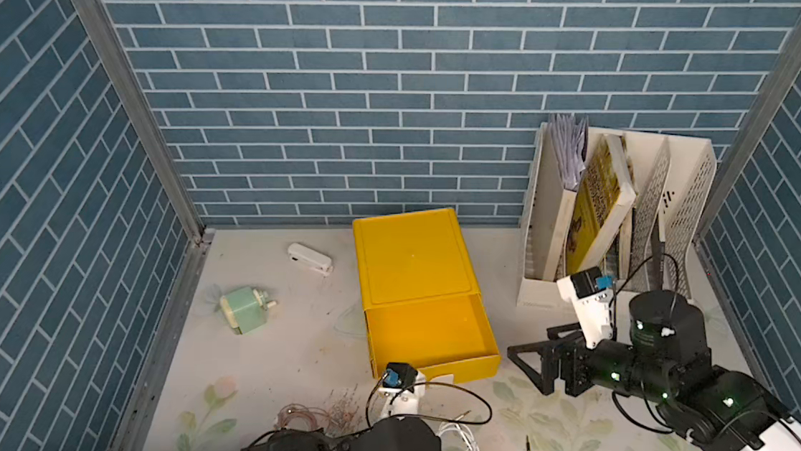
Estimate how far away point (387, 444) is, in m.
0.464
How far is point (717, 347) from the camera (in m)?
1.052
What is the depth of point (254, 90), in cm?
100.3
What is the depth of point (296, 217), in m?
1.253
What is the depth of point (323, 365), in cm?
101.0
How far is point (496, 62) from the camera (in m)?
0.958
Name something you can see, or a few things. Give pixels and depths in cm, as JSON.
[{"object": "green manual pencil sharpener", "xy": [246, 307], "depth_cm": 99.7}, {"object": "white stapler", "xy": [299, 253], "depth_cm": 115.1}]
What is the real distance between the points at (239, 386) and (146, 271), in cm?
32.4
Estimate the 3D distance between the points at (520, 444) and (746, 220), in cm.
67.3
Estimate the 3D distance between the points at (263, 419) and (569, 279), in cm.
59.5
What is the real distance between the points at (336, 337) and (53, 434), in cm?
47.7
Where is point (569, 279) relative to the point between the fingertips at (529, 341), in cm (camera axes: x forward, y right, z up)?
-8.1, 3.3, 8.6
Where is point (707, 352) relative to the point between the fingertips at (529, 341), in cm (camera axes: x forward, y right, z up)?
-17.4, 15.1, 1.0
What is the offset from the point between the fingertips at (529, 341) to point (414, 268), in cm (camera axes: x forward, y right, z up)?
15.4, -16.0, 10.2
